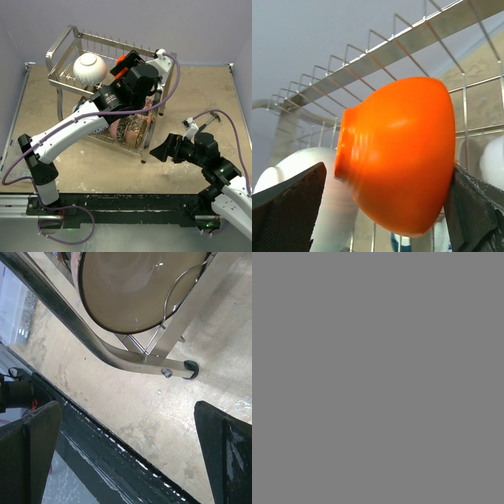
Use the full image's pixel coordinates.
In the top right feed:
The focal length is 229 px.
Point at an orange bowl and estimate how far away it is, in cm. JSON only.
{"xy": [398, 151], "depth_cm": 11.8}
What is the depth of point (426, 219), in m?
0.124
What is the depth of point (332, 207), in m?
0.203
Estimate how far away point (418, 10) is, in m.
0.514
